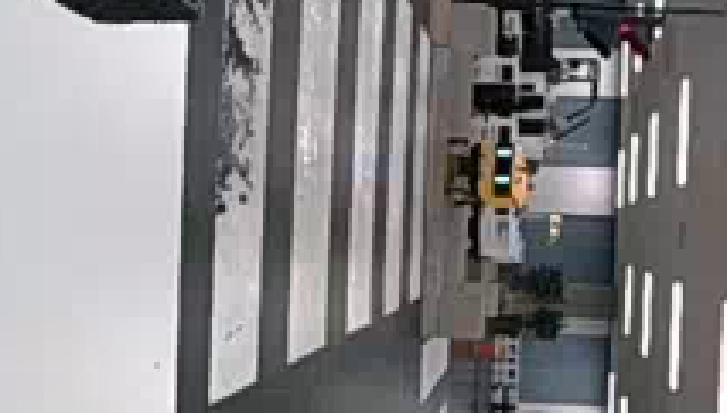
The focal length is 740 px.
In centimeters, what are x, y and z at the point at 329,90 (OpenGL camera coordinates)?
(-14.7, 55.6, -365.2)

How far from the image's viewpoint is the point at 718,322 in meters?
6.251

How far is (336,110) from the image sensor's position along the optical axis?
12.292 feet

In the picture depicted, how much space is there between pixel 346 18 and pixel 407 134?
1.770 m

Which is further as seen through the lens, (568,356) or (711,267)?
(568,356)

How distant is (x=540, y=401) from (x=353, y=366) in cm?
880.2

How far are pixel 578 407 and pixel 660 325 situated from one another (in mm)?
3452

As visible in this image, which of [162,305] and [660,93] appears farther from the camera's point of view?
[660,93]

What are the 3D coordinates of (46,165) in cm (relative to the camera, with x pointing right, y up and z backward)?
(-18.5, 2.4, -47.6)

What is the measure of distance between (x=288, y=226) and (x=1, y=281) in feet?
8.887

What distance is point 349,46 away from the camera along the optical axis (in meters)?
3.936

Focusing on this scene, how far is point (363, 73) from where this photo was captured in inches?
168.17

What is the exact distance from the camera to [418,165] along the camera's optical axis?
6008 mm

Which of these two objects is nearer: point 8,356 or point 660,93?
point 8,356

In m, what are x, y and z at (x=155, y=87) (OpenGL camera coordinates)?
(-0.153, 0.090, -0.593)

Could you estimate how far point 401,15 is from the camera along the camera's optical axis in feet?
17.056

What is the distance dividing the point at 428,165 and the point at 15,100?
19.975ft

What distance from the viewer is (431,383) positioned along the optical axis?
7238mm

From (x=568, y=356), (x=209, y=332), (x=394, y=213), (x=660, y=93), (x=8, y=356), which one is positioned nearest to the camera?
(x=8, y=356)

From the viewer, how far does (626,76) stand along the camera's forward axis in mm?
11383

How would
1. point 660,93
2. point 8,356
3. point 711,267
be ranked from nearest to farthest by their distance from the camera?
point 8,356 < point 711,267 < point 660,93

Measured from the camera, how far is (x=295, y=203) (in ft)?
10.603

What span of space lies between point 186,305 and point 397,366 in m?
3.519
